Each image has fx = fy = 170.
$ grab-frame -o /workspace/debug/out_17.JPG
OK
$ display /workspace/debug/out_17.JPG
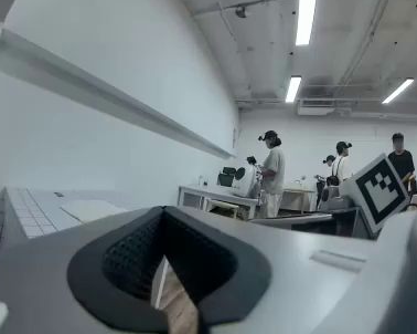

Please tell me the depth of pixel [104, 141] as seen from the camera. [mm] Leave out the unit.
1027
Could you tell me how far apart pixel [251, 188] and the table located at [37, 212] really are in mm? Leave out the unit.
2007
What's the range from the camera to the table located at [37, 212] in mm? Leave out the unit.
442
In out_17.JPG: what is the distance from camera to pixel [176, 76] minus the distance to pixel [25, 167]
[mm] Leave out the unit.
1025
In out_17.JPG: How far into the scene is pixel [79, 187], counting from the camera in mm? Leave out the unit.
903
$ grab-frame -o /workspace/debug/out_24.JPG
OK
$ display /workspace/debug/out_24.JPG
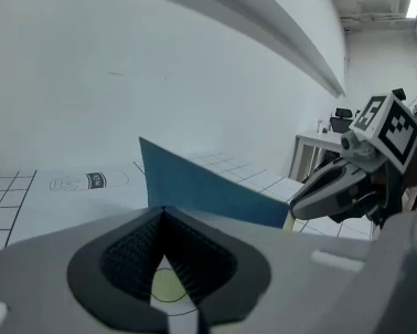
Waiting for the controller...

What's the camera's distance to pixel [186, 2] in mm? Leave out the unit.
425
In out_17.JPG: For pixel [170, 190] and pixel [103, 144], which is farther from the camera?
pixel [170, 190]
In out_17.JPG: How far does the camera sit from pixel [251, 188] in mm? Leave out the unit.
2080
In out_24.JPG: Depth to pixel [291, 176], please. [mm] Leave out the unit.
1712
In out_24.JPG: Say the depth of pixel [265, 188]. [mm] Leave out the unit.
473
